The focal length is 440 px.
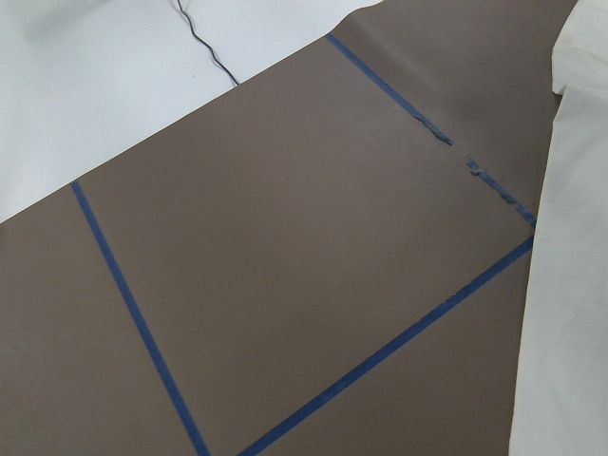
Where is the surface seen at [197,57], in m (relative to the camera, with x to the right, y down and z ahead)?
(-0.193, -0.312, 0.797)

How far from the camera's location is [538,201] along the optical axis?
0.481 m

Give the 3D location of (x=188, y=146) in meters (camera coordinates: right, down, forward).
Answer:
(-0.150, -0.109, 0.574)

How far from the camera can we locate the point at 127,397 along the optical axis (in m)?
0.439

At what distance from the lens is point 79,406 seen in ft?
1.446

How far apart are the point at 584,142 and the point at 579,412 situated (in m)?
0.296

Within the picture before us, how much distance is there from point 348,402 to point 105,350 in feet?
0.843

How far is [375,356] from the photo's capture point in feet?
1.409

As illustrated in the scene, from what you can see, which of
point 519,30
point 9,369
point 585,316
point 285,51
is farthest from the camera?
point 285,51

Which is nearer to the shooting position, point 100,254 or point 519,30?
point 100,254

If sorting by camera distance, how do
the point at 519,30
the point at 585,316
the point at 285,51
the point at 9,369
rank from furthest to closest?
the point at 285,51 → the point at 519,30 → the point at 9,369 → the point at 585,316

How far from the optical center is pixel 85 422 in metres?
0.433

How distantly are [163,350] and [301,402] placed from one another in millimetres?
153

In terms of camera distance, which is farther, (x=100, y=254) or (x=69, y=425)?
(x=100, y=254)

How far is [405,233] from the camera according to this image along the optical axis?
1.585ft

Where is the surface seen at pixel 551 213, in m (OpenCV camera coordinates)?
(0.264, -0.019, 0.472)

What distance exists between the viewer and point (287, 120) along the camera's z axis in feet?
1.883

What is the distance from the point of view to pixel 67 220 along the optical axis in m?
0.545

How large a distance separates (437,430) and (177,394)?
24.8 cm

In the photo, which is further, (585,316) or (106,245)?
(106,245)

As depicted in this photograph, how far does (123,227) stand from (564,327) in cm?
48.7

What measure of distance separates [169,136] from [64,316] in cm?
25.6

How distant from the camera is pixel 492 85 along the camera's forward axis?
55.9 cm
